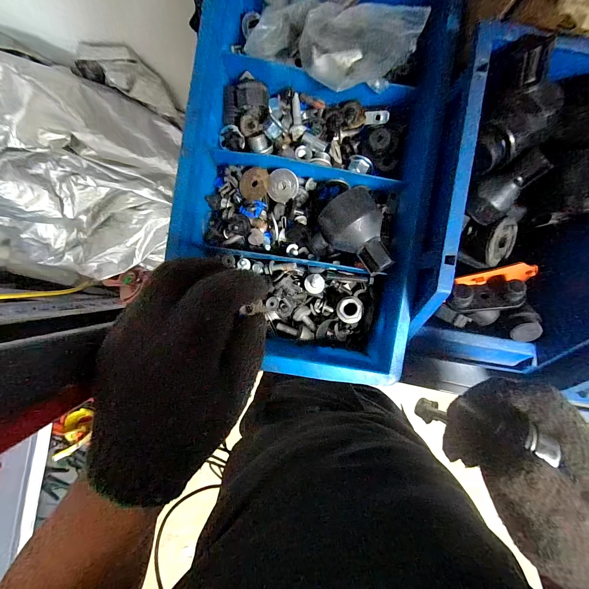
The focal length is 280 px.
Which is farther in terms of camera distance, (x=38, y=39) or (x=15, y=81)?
(x=38, y=39)

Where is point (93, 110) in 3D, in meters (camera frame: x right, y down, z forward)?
(-0.467, -0.428, 0.642)

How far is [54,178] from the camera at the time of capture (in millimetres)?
776

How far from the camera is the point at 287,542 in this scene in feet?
1.02

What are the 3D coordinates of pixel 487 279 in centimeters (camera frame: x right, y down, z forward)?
(18.1, -1.4, 25.9)

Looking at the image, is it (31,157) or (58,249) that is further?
(58,249)

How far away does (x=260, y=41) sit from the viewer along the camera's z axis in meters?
0.24

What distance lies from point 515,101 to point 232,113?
0.750 ft

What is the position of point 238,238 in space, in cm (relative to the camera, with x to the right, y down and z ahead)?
(-5.3, -5.3, 26.2)

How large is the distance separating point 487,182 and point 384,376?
17.9 centimetres

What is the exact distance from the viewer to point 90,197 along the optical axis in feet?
2.66

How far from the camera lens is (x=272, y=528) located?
0.32 m

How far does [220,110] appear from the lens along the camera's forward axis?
0.858ft

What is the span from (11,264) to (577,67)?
150.3 cm

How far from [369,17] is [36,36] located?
0.94 meters

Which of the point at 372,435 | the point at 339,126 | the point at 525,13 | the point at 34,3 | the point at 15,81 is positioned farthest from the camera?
the point at 34,3

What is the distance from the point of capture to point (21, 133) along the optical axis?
66.9 cm

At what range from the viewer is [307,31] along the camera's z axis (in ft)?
0.70

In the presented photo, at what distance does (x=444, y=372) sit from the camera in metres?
0.32

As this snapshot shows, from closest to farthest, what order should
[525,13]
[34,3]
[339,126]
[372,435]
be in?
1. [525,13]
2. [339,126]
3. [372,435]
4. [34,3]

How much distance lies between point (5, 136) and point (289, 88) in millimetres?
827

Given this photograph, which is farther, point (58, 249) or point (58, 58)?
point (58, 249)

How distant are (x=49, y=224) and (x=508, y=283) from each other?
1.09 m
